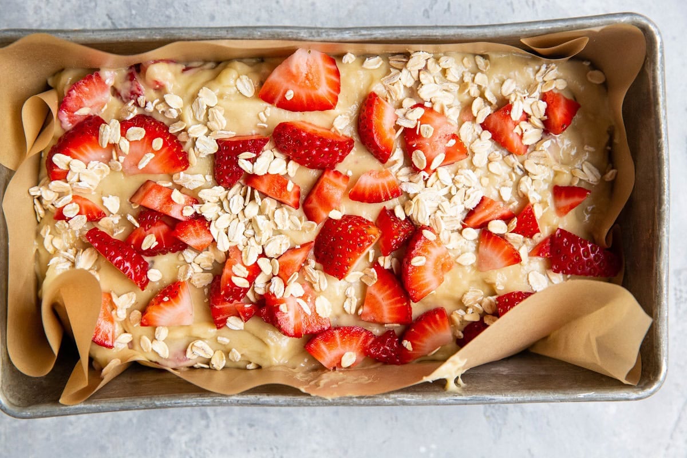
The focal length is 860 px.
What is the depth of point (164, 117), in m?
0.33
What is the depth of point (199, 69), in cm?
33.0
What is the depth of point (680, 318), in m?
0.38
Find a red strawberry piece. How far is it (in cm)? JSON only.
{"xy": [303, 82], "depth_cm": 32.2}
